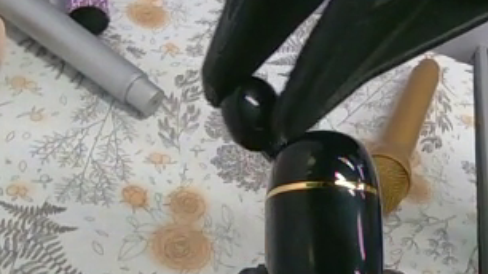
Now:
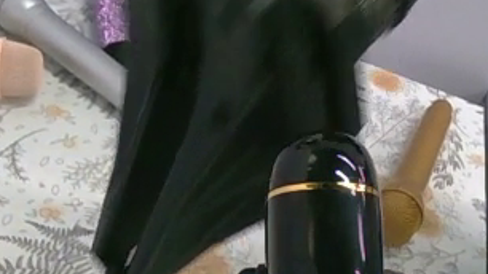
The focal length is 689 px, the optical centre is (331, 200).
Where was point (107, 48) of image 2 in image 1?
[74, 14]
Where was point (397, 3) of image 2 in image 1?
moved
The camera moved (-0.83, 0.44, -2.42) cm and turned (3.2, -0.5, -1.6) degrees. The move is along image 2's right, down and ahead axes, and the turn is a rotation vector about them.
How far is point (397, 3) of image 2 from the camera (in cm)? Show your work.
Match in image 1: it moved, so can't triangulate
Depth by eye: about 23.6 cm
